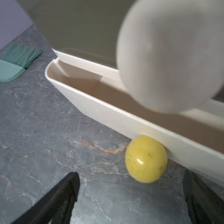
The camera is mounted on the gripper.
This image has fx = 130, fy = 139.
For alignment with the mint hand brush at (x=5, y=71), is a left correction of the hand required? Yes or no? yes
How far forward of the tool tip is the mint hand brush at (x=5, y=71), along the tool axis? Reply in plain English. About 272 mm, forward only.
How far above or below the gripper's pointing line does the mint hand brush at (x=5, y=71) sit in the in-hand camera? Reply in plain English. Nudge it 23 mm up.
